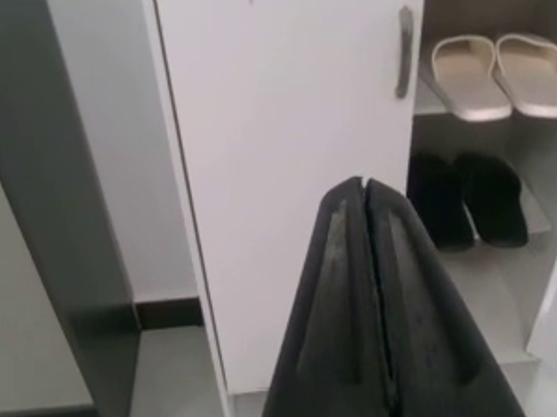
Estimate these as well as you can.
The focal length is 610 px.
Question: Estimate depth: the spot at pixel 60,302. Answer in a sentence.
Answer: The spot at pixel 60,302 has a depth from the camera of 73.9 cm.

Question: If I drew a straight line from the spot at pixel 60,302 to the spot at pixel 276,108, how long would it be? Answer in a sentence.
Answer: Measured point to point, the spot at pixel 60,302 and the spot at pixel 276,108 are 36.4 cm apart.

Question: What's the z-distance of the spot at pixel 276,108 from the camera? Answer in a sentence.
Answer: The z-distance from the camera to the spot at pixel 276,108 is 58.8 cm.

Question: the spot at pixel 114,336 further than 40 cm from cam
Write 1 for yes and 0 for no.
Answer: 1

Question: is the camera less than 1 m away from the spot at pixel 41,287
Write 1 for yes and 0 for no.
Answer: 1

